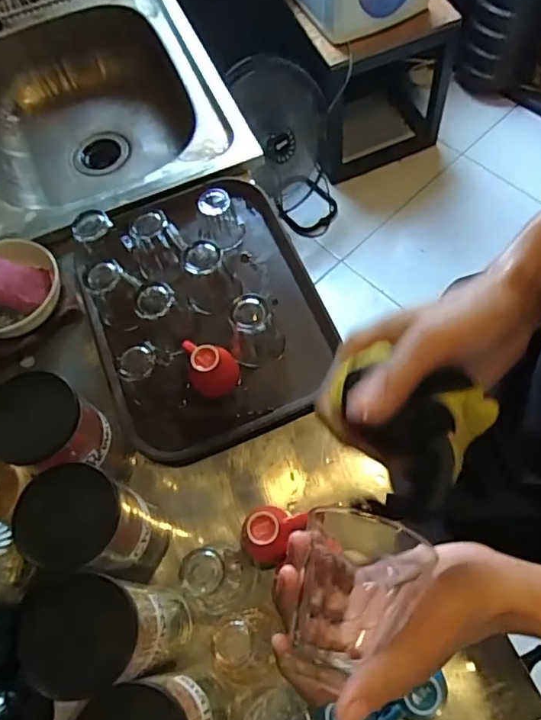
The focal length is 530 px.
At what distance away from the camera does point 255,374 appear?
0.714 m

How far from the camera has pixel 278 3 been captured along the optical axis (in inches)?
61.05

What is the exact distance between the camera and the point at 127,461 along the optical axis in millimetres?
672

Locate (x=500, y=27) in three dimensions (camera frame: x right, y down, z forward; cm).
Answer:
(76.6, -109.5, 176.8)

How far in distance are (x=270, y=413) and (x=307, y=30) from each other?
131.4cm

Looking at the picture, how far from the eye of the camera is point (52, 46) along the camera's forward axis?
113.0 centimetres

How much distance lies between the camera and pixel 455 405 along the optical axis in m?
0.261

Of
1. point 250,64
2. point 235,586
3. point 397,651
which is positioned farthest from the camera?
point 250,64

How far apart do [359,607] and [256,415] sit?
39.4 cm

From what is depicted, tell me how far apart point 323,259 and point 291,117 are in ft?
1.375

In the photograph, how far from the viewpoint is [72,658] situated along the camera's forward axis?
0.425 meters

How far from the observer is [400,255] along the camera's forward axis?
1.718 meters

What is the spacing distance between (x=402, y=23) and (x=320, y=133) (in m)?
0.356

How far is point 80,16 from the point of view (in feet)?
3.573

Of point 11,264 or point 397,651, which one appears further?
point 11,264

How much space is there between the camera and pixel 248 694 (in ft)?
1.874

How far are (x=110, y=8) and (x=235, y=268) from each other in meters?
0.680

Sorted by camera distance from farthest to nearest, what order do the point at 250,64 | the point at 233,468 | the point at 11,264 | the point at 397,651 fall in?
the point at 250,64 > the point at 11,264 > the point at 233,468 > the point at 397,651

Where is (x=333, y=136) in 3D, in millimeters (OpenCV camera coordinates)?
(209, -709, 1727)

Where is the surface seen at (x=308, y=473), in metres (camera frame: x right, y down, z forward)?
(0.049, 0.141, 0.649)

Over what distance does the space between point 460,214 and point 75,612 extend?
1726mm

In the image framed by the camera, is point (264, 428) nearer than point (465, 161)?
Yes

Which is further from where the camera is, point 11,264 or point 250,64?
point 250,64
